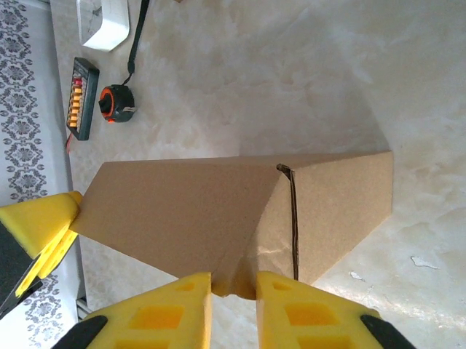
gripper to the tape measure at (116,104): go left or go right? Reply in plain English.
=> Aligning the TCP with the tape measure at (116,104) requires a shift to the left.
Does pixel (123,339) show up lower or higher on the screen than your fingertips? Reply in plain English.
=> Pixel (123,339) is lower in the frame.
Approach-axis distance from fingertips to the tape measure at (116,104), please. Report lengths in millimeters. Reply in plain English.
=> Along the gripper's pointing direction, the tape measure at (116,104) lies ahead of the fingertips by 355 mm.
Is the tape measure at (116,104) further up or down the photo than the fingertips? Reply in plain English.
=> In the photo, the tape measure at (116,104) appears further up.
